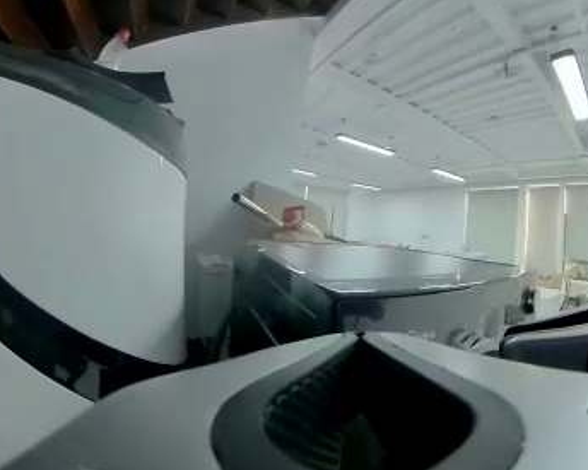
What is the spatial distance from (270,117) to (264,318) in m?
1.54

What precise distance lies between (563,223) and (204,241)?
5.50m

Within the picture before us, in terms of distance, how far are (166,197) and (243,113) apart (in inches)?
55.73

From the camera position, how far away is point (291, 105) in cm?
169.8

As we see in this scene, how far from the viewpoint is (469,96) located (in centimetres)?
225.8

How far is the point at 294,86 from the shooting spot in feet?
5.53

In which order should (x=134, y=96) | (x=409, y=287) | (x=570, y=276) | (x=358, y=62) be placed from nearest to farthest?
(x=409, y=287), (x=134, y=96), (x=358, y=62), (x=570, y=276)

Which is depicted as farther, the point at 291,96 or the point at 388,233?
the point at 388,233

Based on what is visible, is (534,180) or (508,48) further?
(534,180)

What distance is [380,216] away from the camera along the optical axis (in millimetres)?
5106

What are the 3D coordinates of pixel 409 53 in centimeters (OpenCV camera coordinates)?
(100.2, -171.1, 189.7)

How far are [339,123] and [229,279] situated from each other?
336.9cm

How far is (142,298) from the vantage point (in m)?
0.32

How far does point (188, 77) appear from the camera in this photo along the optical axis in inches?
53.83

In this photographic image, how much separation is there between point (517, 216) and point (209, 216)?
4925mm

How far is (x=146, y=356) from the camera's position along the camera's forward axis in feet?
1.04

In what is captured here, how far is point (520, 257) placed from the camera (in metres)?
3.49

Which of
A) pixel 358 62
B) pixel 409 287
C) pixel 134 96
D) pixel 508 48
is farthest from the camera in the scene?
pixel 358 62

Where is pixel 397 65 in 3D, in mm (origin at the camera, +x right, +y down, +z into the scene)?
(974, -1729, 2133)

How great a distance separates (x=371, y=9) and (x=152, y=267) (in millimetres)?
1904

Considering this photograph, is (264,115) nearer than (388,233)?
Yes

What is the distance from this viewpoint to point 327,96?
2.98 metres

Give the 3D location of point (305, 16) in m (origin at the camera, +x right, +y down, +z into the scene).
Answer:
(-0.005, -1.558, 1.500)
